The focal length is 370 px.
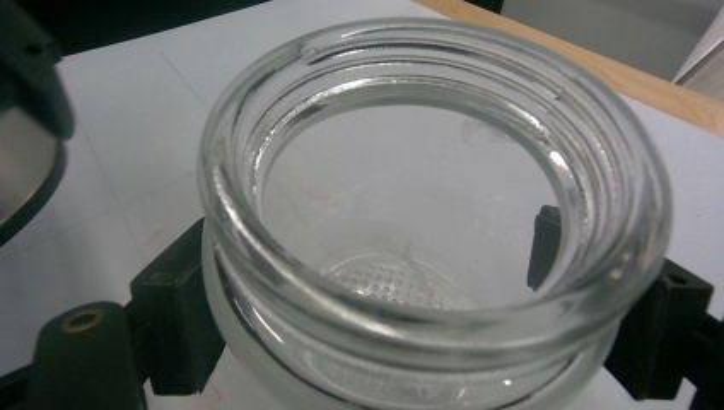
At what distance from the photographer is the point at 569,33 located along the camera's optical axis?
1327 mm

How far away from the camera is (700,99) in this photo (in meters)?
0.348

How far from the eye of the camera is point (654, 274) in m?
0.070

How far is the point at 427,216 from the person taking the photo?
23.6 centimetres

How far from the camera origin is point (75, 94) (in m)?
0.337

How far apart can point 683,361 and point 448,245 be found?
153 mm

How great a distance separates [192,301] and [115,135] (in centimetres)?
29.3

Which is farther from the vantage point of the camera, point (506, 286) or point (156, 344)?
point (506, 286)

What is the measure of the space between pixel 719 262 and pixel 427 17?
13.72 inches

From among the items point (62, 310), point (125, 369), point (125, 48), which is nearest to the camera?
point (125, 369)

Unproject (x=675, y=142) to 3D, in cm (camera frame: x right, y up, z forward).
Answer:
(24.3, 4.8, 28.5)

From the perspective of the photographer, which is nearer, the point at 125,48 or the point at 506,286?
the point at 506,286

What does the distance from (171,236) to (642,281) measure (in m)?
0.236

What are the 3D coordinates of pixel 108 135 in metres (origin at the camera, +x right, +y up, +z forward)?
(-0.204, 0.055, 0.297)

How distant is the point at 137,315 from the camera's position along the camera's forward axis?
0.212 feet

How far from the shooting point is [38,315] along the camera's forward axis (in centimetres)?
19.8

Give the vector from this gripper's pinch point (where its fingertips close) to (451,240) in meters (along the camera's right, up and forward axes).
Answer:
(0.045, -0.015, 0.111)

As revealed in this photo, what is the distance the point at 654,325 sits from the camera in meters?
0.068

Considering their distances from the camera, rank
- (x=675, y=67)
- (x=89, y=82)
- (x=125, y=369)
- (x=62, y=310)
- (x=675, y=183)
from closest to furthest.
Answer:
(x=125, y=369) < (x=62, y=310) < (x=675, y=183) < (x=89, y=82) < (x=675, y=67)

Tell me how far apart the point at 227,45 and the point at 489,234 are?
33.5 cm

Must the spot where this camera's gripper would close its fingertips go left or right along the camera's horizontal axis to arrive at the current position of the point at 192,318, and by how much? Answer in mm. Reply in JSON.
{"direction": "left", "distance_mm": 40}

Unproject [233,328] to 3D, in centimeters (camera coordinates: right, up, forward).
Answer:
(-2.5, -2.4, 7.2)

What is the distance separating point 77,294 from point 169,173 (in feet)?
0.322

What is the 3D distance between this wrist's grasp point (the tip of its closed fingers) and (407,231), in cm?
11.6

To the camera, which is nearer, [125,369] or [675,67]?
[125,369]

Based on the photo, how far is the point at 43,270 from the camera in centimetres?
21.5

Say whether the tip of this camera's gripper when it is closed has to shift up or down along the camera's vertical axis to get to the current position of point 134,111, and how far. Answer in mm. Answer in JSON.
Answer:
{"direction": "up", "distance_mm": 86}
